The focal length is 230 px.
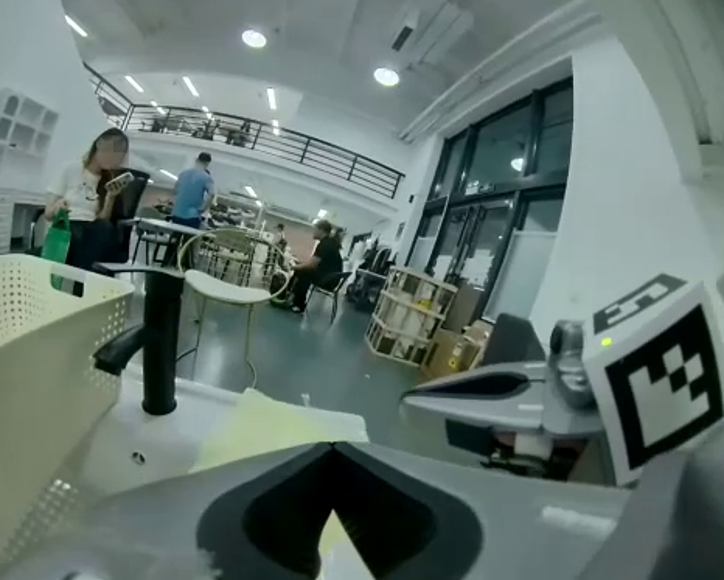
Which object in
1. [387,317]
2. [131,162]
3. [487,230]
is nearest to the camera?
[387,317]

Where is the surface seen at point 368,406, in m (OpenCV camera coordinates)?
(0.056, 0.698, 1.310)

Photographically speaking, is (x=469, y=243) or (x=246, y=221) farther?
(x=246, y=221)

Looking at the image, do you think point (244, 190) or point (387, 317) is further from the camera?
point (244, 190)

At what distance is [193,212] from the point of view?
2485 millimetres

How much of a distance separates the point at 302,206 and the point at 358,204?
1417mm

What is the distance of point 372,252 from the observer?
5.292 meters

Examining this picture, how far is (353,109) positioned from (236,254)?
501.6 cm

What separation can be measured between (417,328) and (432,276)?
2262 mm

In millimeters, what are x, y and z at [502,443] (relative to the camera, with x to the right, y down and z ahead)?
(82, 82, 106)

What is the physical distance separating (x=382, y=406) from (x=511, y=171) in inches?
147.74

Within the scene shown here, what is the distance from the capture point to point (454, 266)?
12.318 feet

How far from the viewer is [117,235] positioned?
0.733 metres

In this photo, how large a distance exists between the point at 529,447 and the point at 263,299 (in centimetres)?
101.2

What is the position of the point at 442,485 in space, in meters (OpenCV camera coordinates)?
(0.028, 0.062, 0.060)

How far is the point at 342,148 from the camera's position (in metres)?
5.352

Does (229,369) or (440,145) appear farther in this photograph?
(440,145)

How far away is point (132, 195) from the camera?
999 mm

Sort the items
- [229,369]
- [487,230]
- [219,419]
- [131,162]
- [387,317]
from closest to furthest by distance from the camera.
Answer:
[219,419] < [229,369] < [387,317] < [487,230] < [131,162]

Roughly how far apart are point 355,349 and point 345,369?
20.25 inches

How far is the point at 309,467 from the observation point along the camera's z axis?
0.249 feet

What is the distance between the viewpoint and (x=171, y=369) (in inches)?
7.98

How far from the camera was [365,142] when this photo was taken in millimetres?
5551
